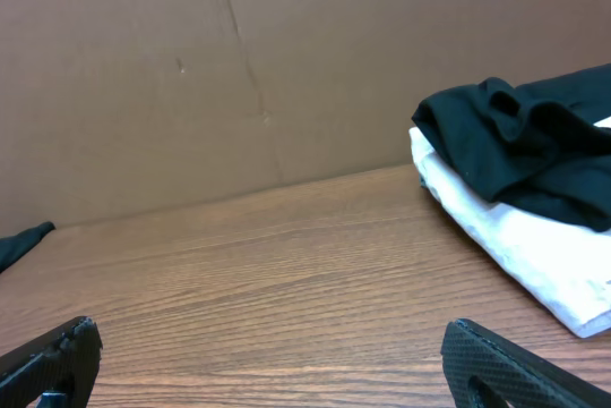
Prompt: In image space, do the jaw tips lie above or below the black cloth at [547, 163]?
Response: below

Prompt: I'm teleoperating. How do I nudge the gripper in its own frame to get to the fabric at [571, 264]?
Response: 219 millimetres to the right, 81 millimetres down and 153 millimetres forward

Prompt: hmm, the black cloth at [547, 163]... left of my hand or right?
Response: right

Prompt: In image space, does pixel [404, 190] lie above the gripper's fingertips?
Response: yep

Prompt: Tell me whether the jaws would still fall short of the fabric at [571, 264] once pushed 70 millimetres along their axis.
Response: yep

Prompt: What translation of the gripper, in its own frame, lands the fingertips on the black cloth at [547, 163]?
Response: 219 millimetres to the right, 21 millimetres down and 206 millimetres forward

